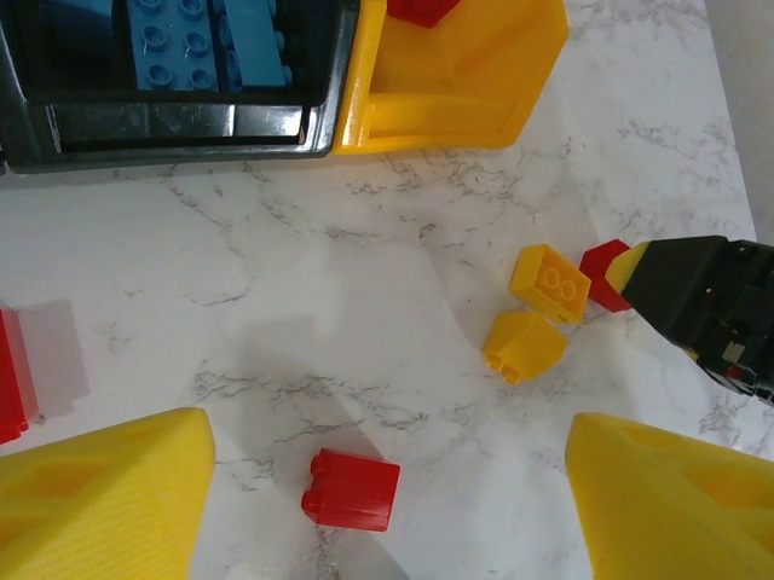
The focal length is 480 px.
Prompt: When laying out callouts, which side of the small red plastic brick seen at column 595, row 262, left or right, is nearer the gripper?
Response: left

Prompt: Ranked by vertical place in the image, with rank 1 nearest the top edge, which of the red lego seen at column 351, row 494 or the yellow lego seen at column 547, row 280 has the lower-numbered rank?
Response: the yellow lego

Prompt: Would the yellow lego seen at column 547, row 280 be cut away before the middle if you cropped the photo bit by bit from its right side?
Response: yes

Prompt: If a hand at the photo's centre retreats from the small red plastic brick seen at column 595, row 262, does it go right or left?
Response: left

